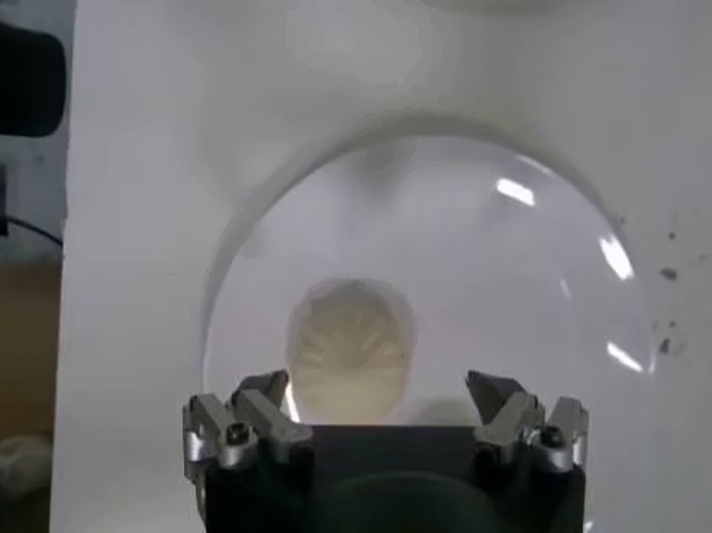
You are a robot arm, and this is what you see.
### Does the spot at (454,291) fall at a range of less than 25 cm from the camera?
No.

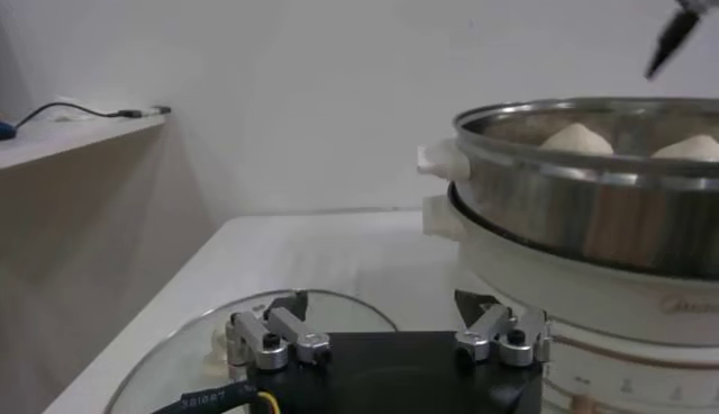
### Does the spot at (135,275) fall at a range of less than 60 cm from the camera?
No.

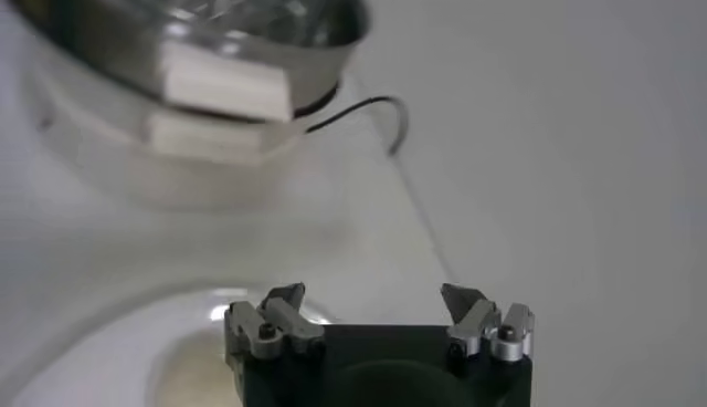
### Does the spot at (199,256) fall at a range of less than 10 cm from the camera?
No.

